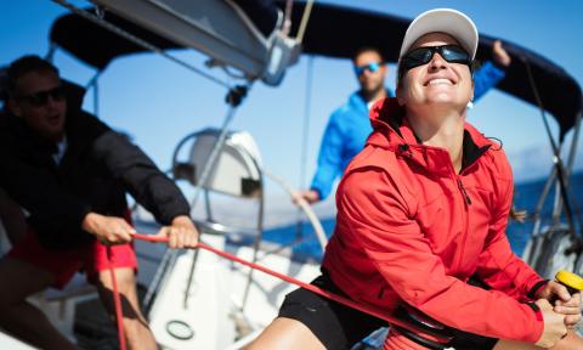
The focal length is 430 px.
Q: Please determine whether the white baseball cap is closer to the camera than the surface at (x=209, y=233). Return JSON.
A: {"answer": true}
Q: I'm checking: the red sailing jacket located at (x=431, y=232) further than 40 cm from the camera? Return JSON.
A: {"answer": true}
Q: Tell me how far into the scene the black sunglasses located at (x=429, y=55) sits, measured from the camera. [centimeters] Return JSON.
A: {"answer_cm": 92.0}
